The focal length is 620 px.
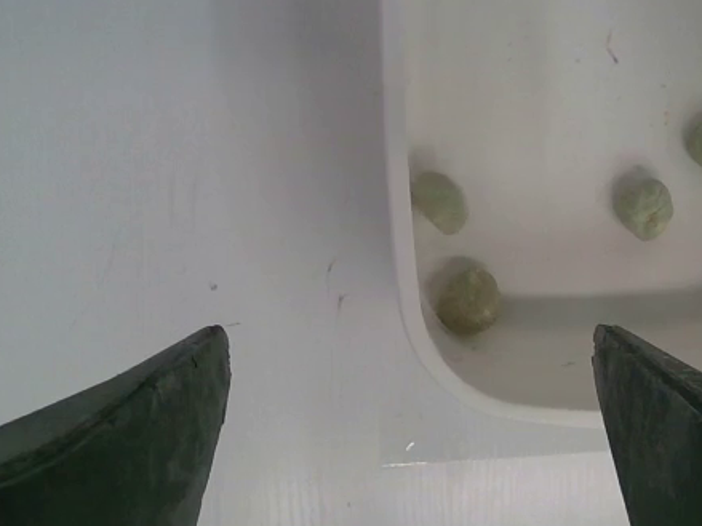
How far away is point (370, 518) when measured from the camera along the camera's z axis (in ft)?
1.126

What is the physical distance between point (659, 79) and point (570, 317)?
145mm

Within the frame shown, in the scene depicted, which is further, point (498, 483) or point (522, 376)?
point (498, 483)

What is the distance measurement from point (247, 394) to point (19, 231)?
5.44 inches

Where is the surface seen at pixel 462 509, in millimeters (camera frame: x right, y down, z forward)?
(63, 139, 346)

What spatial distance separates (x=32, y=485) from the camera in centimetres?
7.8

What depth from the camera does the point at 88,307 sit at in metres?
0.328

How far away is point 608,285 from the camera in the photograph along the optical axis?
0.341 meters

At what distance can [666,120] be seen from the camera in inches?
13.27

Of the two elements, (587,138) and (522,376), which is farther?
(587,138)

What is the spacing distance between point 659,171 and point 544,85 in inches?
3.30

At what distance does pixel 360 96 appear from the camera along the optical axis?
328mm

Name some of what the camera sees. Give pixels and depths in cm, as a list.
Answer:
- white tub (542, 386): 29.0 cm

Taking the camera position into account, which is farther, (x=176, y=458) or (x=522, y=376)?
(x=522, y=376)

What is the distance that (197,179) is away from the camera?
32.7cm

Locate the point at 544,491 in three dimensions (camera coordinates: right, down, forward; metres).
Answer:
(0.111, 0.132, 0.348)

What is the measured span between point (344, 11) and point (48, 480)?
29.3 cm

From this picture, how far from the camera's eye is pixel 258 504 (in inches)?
13.36
